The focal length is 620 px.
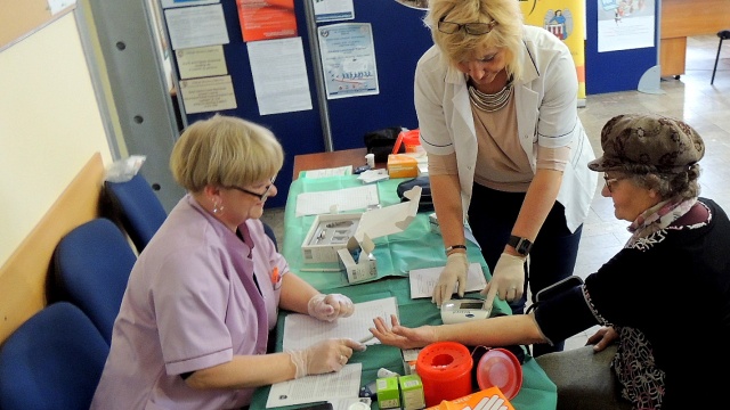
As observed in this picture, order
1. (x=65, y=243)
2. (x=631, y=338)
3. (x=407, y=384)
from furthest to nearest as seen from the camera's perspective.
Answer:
(x=65, y=243) > (x=631, y=338) > (x=407, y=384)

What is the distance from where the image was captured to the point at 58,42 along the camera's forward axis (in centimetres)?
217

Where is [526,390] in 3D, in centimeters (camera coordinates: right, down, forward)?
(33, 37, 125)

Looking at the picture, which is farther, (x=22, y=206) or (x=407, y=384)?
(x=22, y=206)

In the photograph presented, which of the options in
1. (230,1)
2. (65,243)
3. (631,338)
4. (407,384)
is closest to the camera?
(407,384)

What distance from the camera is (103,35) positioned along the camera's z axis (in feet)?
11.1

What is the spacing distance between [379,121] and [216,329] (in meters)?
2.74

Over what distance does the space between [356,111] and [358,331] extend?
2.51m

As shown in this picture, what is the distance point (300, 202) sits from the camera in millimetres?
2305

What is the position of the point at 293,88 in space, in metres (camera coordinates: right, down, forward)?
(-0.44, -0.72, 3.78)

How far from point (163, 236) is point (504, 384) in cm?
79

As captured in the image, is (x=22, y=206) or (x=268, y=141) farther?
(x=22, y=206)

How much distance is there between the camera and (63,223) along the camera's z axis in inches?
72.7

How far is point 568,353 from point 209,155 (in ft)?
3.48

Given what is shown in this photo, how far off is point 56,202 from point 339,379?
1.08 metres

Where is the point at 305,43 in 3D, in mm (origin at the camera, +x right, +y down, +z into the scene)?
(-356, -960, 3668)

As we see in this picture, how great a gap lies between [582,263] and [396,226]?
66.5 inches

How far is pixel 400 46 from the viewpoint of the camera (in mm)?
3707

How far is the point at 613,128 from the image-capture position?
129 centimetres

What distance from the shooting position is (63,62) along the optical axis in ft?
7.16

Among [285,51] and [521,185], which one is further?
[285,51]

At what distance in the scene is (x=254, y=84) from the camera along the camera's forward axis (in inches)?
148

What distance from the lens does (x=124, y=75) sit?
3.49m
